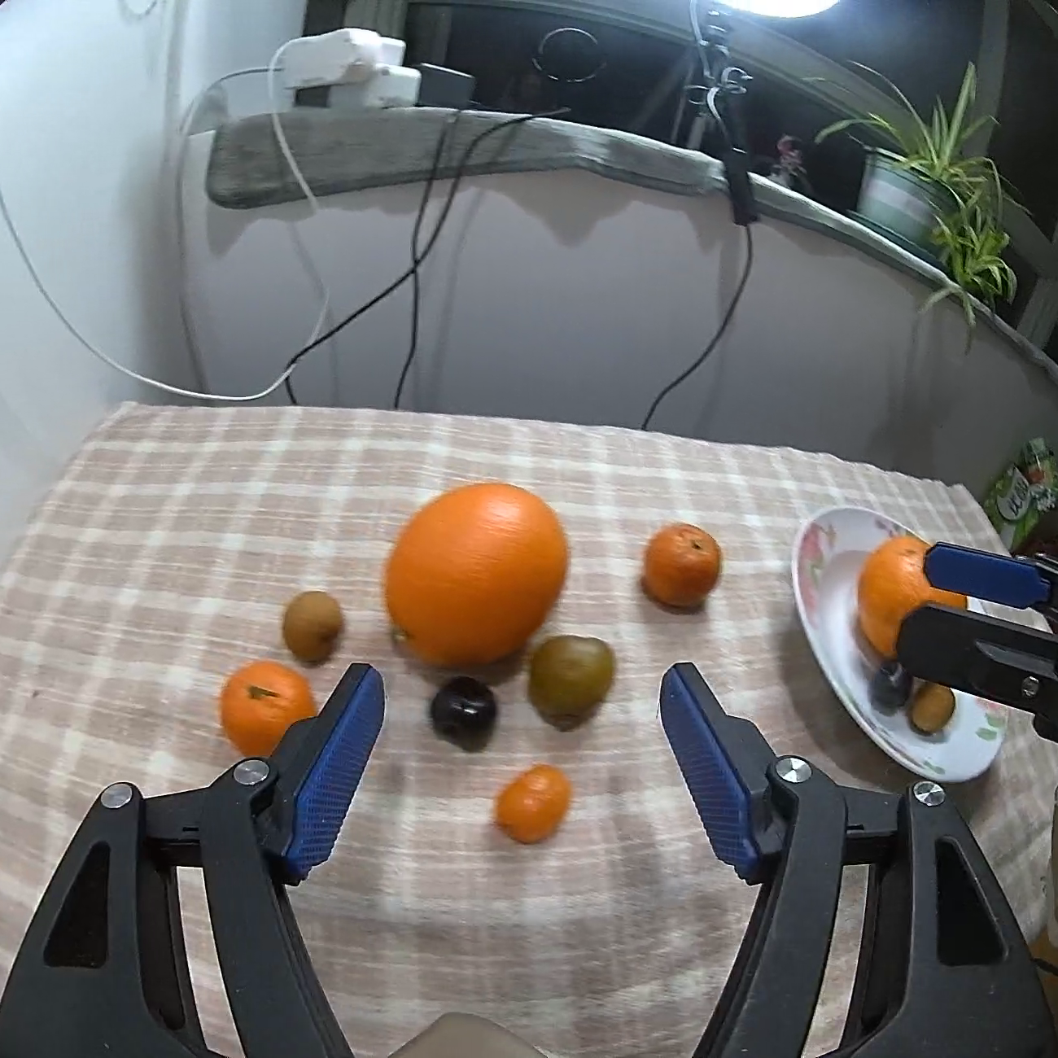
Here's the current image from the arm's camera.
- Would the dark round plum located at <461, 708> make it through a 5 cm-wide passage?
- Yes.
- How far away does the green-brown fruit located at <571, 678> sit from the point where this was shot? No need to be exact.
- 17 cm.
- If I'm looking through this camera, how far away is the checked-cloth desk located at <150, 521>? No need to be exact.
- 22 cm.
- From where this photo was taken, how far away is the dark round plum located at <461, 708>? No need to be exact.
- 17 cm.
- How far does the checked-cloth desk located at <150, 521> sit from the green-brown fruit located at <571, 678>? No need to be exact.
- 23 cm.
